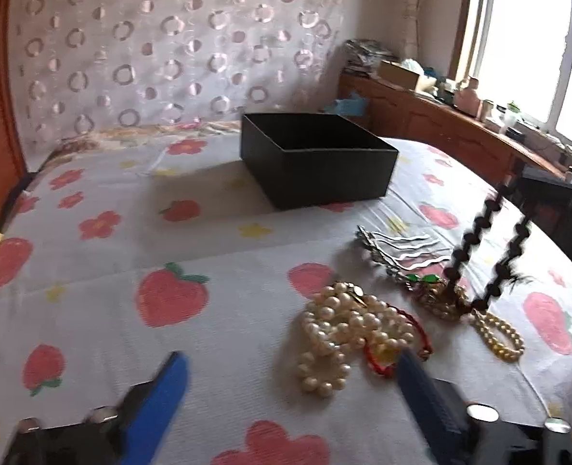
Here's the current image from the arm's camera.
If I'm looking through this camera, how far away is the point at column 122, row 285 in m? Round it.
0.2 m
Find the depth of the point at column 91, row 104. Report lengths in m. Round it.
1.5 m
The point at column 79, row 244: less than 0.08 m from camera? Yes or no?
No
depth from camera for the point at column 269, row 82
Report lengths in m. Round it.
2.0 m
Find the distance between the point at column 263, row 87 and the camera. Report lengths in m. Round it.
2.0 m
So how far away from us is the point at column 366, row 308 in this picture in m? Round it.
0.2 m
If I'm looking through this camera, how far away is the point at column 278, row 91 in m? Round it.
2.0 m
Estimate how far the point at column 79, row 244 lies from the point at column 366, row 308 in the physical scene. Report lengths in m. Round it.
0.2 m
